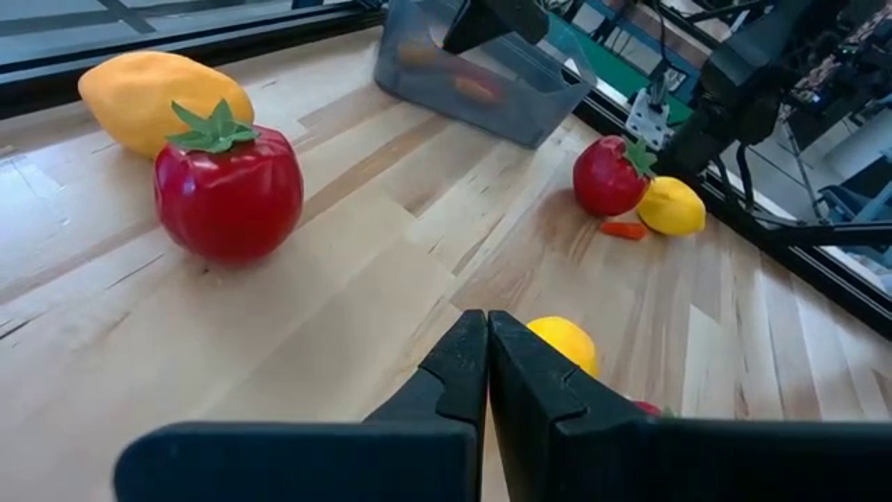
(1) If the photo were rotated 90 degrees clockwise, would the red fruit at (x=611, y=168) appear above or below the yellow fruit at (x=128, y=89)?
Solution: Below.
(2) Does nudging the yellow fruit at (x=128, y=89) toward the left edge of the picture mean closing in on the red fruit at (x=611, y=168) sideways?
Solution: No.
